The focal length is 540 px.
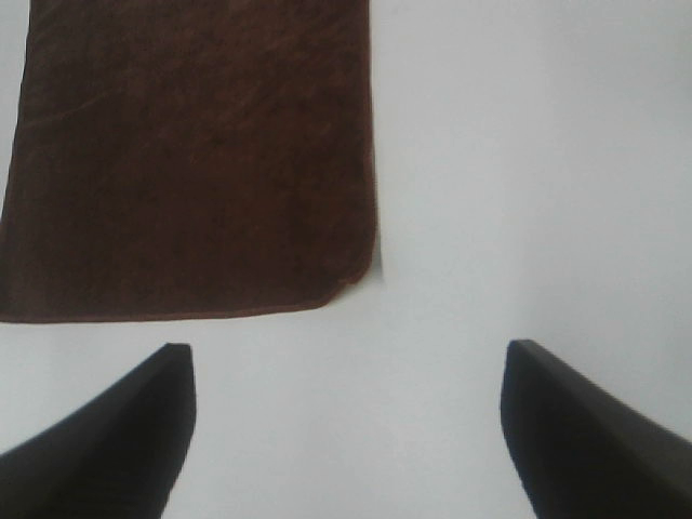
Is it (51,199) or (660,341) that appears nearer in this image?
(660,341)

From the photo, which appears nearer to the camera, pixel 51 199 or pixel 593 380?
pixel 593 380

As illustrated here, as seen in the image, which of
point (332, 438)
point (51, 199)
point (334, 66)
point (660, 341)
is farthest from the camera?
point (51, 199)

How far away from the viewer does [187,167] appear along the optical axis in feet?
1.32

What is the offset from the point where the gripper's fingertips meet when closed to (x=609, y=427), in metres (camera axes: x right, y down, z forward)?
(0.039, -0.003, -0.038)

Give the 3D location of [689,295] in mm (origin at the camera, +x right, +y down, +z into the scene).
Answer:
(174, 28, 278)

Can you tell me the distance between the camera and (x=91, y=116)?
1.478 ft

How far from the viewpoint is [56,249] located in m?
0.43

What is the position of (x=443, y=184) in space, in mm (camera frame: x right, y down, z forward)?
(61, -35, 337)

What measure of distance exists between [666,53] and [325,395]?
0.919 ft

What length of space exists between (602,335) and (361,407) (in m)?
0.14

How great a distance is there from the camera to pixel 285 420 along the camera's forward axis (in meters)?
0.34

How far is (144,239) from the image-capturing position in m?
0.40

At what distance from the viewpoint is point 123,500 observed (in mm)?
85

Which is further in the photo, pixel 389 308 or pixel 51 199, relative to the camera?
pixel 51 199

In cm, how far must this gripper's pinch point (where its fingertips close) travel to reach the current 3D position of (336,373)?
21.9

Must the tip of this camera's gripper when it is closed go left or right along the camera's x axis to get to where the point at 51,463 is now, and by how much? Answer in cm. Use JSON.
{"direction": "left", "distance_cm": 4.0}

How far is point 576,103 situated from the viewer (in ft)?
1.05

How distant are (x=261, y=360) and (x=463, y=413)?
0.13m

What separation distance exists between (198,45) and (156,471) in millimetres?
391

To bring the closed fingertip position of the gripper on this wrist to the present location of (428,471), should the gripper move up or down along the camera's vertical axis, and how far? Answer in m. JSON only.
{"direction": "down", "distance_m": 0.097}

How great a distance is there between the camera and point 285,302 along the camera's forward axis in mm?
353

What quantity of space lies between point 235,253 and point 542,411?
29.7cm

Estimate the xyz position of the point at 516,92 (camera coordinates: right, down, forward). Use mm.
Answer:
(104, -91, 334)

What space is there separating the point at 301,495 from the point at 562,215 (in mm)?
224

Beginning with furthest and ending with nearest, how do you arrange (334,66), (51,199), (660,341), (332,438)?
(51,199)
(334,66)
(332,438)
(660,341)

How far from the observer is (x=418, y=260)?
0.33 meters
